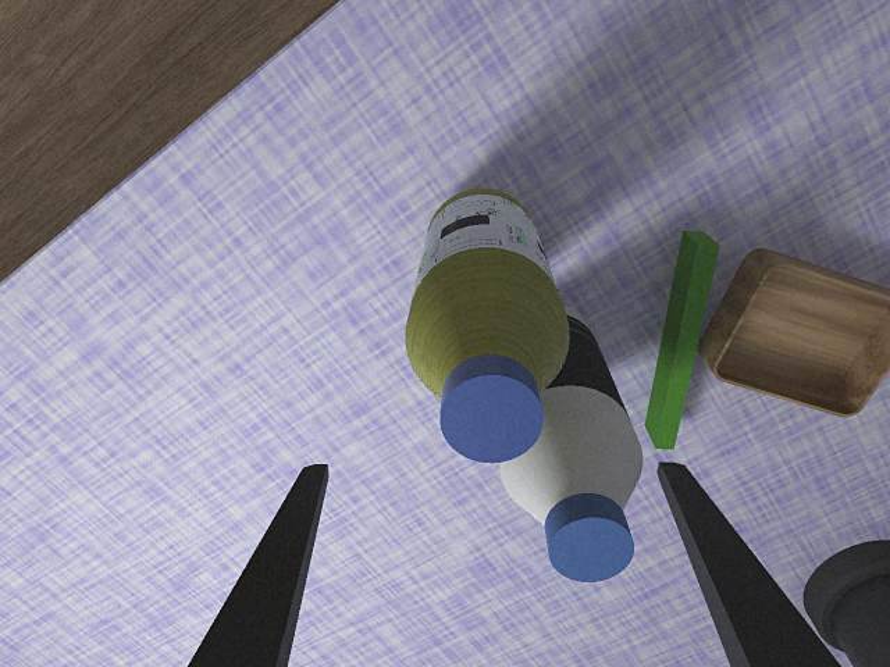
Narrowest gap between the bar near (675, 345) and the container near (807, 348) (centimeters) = 1.1
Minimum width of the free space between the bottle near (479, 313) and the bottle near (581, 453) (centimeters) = 1.3
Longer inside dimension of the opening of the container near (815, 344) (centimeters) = 8.6
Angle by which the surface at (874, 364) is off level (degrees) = 90
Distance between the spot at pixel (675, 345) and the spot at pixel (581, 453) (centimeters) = 12.9
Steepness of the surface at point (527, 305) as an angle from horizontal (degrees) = 64
